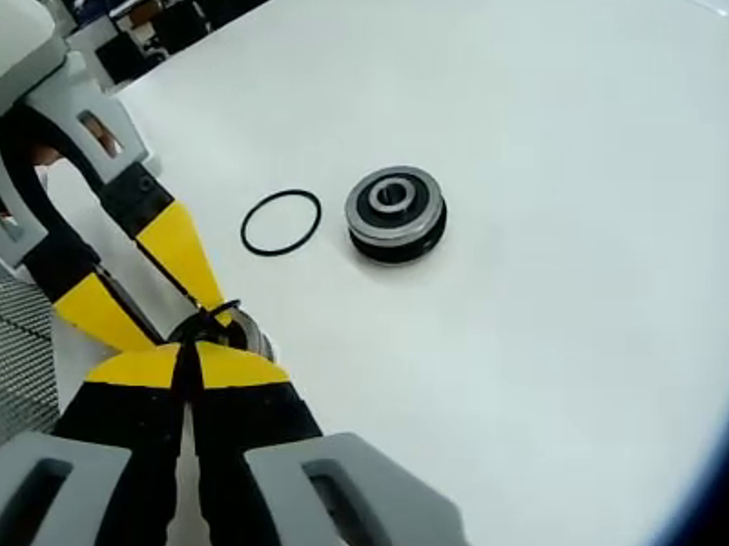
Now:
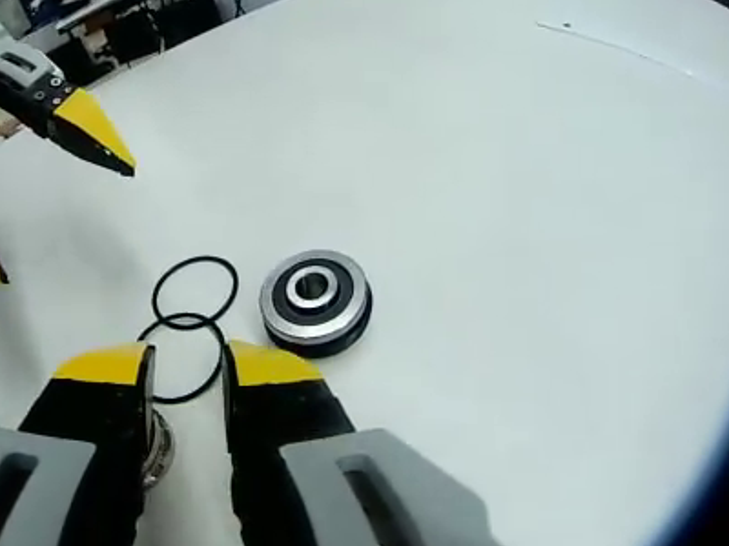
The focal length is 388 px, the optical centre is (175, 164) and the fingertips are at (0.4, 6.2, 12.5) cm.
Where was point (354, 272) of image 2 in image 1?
[428, 182]
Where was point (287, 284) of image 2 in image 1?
[368, 196]
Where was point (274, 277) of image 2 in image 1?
[355, 193]
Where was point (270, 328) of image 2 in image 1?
[356, 235]
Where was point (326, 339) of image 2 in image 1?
[407, 240]
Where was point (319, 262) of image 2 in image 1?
[396, 175]
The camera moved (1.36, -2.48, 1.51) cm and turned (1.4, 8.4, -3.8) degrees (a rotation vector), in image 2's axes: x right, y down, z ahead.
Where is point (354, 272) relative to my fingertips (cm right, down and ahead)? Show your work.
Match in image 1: (428, 182)
Lens distortion: too large to triangulate
Depth by eye ≈ 13.3 cm
Right of the camera ≈ 6.9 cm
Down from the camera ≈ 4.1 cm
From the fingertips = (right, down, depth) − fingertips = (6.9, 4.1, 13.3) − (0.4, 6.2, 12.5) = (6.5, -2.1, 0.8) cm
Would closing now pinch that exact spot? no
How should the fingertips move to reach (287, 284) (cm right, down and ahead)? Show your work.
Match in image 1: (368, 196)
Lens distortion: large, but it mostly cancels out here
Without the rotation = (368, 196) rotated by (-1.4, -8.4, 3.8) degrees = (299, 214)
Parallax in y = 214 − 284 = -70 px
Pixels from centre = 214 − 164 = 50 px
Depth = (focal length × move down − pixels from centre × move ahead) / parallax = (388 × (-2.48) − 50 × 1.51) / (-70) = (-962.24 − 75.5) / (-70) = -1037.74 / (-70) = 14.8 cm
Right of the camera ≈ 4.6 cm
Down from the camera ≈ 4.9 cm
From the fingertips = (right, down, depth) − fingertips = (4.6, 4.9, 14.8) − (0.4, 6.2, 12.5) = (4.2, -1.3, 2.3) cm
Would closing now pinch that exact spot? no
